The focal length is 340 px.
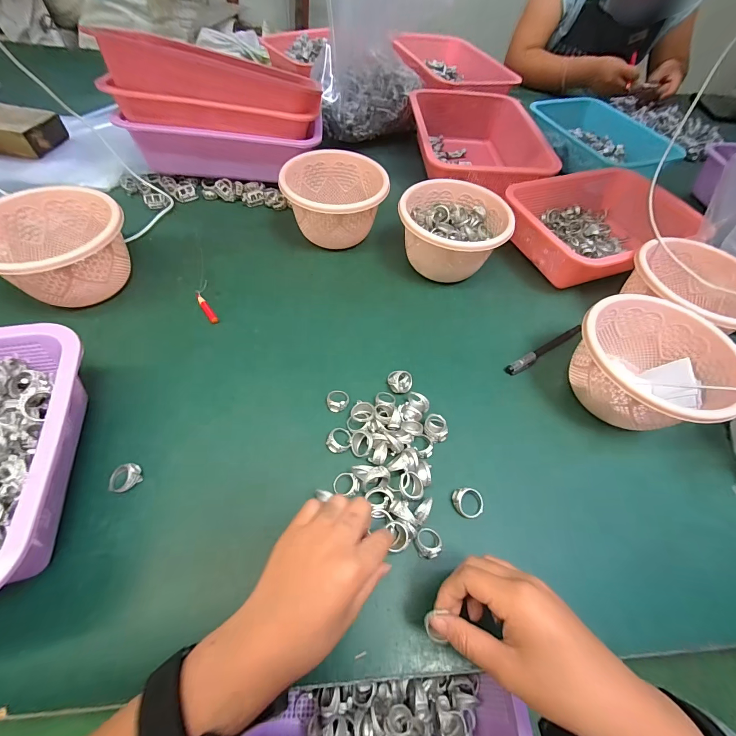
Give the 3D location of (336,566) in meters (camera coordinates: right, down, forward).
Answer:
(-0.020, 0.123, 0.208)

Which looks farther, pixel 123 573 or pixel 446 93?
pixel 446 93

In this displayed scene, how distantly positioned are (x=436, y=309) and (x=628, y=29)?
3.634ft

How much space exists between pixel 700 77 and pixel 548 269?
3.940ft

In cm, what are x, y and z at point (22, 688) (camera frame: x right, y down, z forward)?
(-23.9, 22.2, 23.3)

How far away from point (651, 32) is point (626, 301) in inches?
42.12

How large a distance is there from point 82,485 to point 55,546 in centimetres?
4.9

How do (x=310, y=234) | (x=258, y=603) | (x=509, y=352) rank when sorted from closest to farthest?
1. (x=258, y=603)
2. (x=509, y=352)
3. (x=310, y=234)

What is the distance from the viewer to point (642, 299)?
1.216ft

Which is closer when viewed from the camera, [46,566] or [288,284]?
[46,566]

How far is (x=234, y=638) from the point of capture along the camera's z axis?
189 millimetres

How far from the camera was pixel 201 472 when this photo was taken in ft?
1.049

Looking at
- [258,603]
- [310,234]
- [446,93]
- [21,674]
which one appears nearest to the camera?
[258,603]

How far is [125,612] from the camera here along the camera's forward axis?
25.8cm

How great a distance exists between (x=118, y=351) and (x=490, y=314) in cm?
46.6

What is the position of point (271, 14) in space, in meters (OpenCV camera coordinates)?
(-0.444, -1.624, 1.546)

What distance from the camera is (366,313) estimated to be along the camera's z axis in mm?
445

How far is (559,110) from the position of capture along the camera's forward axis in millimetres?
782

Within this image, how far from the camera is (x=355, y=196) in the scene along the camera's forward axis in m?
0.544

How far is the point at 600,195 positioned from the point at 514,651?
0.715 m

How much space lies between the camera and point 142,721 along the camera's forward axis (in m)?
0.166

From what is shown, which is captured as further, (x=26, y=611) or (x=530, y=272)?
(x=530, y=272)

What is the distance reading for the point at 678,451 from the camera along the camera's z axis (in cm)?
35.7
